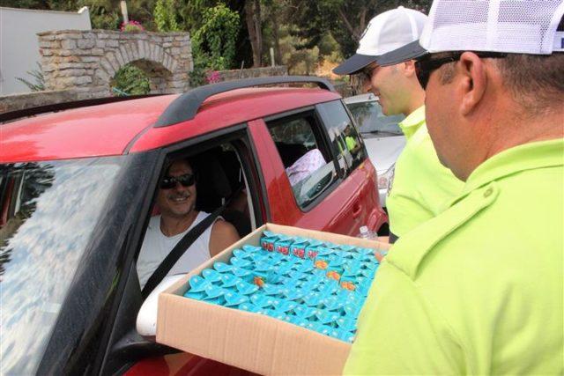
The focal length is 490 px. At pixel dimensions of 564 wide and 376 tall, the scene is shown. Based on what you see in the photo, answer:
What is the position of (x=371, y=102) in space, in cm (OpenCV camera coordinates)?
(149, -143, 811)

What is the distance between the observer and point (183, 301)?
1.28 m

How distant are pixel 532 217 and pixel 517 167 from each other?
0.10 m

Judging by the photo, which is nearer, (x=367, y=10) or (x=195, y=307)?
(x=195, y=307)

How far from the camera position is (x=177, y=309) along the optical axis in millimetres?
1288

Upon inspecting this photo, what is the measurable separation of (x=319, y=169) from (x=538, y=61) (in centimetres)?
225

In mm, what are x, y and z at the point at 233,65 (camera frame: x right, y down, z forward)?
(-1619, -4129, 16359)

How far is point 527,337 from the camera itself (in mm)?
686

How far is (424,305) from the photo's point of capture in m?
0.70

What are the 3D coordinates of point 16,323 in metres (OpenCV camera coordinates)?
(-0.76, 0.39, 1.39)

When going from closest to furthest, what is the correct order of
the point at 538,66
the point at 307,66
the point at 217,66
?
the point at 538,66
the point at 217,66
the point at 307,66

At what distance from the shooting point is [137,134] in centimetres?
174

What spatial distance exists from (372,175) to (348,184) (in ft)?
2.23

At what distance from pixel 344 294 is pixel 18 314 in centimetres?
96

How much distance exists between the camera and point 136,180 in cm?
160

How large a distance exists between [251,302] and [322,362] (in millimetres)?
297

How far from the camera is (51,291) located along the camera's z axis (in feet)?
4.64

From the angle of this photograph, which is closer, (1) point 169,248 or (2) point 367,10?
(1) point 169,248

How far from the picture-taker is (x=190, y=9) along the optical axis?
49.7 ft

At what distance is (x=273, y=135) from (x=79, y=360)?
1.71 metres

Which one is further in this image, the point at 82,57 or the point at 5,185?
the point at 82,57

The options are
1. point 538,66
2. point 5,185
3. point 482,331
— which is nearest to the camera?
point 482,331

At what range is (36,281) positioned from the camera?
1.46 meters
